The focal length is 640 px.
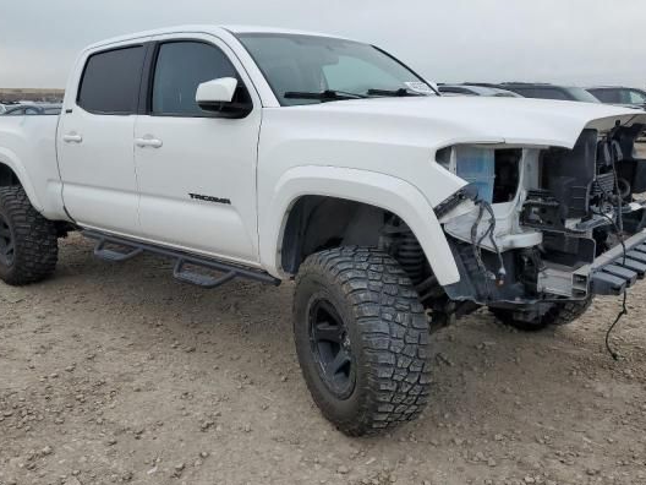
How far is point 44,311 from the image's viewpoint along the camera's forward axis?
4.98 m

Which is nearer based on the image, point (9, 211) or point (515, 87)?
point (9, 211)

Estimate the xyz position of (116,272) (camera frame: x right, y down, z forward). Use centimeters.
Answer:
(-193, 28, 601)

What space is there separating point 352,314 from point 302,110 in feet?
3.43

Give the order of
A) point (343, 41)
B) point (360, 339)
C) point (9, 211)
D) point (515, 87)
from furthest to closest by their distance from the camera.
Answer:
point (515, 87), point (9, 211), point (343, 41), point (360, 339)

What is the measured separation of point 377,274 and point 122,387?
5.76 feet

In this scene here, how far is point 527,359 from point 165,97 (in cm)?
281

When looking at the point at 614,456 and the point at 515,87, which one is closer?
the point at 614,456

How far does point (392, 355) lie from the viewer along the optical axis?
110 inches

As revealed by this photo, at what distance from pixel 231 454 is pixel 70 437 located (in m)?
0.83

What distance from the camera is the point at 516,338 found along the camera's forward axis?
4358 millimetres

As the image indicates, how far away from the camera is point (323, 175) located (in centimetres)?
297

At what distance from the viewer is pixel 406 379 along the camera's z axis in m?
2.83

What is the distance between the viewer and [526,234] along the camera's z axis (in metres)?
2.81

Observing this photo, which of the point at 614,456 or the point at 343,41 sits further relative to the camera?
the point at 343,41

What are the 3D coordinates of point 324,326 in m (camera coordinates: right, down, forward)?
(0.01, 0.42, 3.25)

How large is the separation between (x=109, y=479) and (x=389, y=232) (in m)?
1.68

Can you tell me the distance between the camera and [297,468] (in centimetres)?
294

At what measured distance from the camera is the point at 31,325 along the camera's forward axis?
4.70 meters

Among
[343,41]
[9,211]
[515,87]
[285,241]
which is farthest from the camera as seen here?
[515,87]

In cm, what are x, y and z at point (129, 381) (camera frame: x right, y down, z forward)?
(-114, 82, 381)

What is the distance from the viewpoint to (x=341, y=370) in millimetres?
3240

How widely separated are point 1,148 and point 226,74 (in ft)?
9.15
